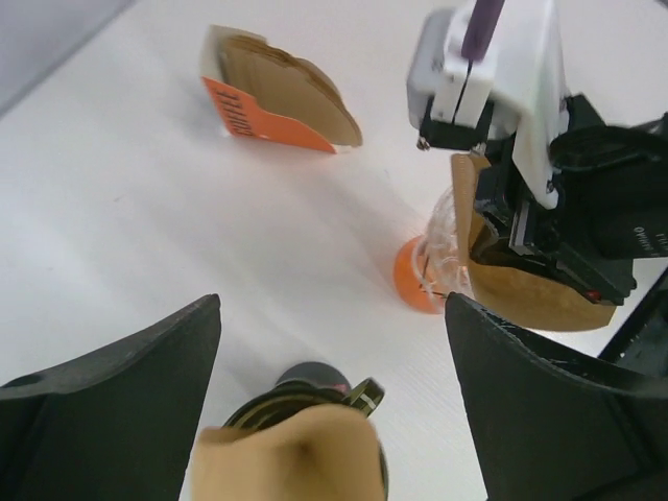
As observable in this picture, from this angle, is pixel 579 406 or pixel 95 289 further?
pixel 95 289

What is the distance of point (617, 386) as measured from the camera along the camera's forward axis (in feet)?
0.214

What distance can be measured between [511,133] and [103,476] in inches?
6.31

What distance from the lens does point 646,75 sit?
19.83 inches

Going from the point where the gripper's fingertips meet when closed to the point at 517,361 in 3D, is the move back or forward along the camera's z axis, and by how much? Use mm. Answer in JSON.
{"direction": "back", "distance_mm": 58}

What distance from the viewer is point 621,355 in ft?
1.473

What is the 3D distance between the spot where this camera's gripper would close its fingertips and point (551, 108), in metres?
0.113

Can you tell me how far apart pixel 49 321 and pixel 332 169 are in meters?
0.359

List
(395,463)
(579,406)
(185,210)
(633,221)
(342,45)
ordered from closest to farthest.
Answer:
(579,406), (633,221), (395,463), (185,210), (342,45)

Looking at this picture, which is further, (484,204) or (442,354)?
(442,354)

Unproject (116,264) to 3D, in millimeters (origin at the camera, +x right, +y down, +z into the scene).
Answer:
(-250, 12, 458)

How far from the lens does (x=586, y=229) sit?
0.575 ft

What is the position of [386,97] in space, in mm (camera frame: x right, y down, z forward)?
(60, -190, 494)

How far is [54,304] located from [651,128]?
536mm

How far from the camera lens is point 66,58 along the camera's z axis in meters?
0.499

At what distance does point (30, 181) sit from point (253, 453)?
44.6 centimetres

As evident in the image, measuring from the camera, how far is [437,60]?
0.140 m

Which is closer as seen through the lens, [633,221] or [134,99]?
[633,221]

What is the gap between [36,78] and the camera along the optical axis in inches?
19.50

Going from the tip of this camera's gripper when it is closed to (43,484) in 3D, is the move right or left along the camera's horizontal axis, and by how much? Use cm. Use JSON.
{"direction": "left", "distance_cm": 4.4}

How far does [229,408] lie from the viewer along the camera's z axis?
43.5cm

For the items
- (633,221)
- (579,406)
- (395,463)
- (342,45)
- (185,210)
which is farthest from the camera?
(342,45)

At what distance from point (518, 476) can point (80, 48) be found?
62.5 centimetres

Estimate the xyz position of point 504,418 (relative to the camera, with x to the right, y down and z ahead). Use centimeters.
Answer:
(4.1, 4.0, 9.8)

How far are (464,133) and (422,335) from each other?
13.21 inches

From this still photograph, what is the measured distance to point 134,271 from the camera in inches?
17.98

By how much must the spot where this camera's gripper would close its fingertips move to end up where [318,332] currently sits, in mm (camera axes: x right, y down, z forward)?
(-19, 69, 300)
